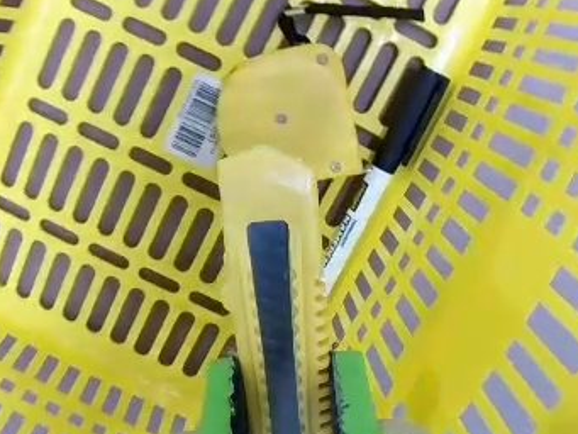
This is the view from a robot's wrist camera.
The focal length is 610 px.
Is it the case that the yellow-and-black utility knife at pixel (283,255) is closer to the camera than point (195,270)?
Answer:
yep
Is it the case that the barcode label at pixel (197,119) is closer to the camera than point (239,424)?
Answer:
nope
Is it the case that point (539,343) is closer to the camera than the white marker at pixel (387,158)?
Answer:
yep
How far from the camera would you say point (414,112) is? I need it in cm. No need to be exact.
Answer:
About 27 cm from the camera.
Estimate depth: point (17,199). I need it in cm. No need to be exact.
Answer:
The depth is 28 cm.
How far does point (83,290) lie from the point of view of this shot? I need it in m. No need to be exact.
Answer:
Looks like 0.30 m.
